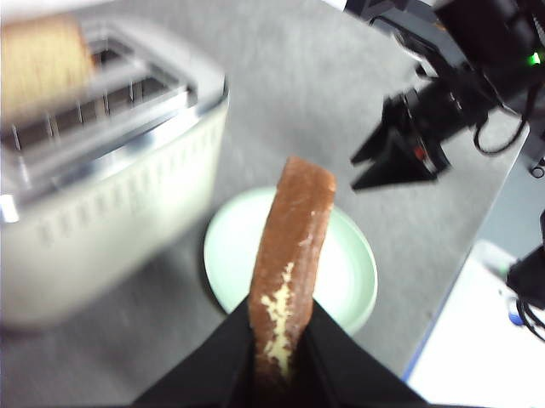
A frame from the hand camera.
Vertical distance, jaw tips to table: 27 cm
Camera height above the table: 38 cm
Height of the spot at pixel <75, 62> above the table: 19 cm
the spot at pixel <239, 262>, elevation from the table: 0 cm
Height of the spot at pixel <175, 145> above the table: 16 cm
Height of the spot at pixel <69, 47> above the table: 20 cm
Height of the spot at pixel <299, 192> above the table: 32 cm
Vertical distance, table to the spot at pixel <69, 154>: 18 cm
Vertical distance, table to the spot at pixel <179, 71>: 18 cm
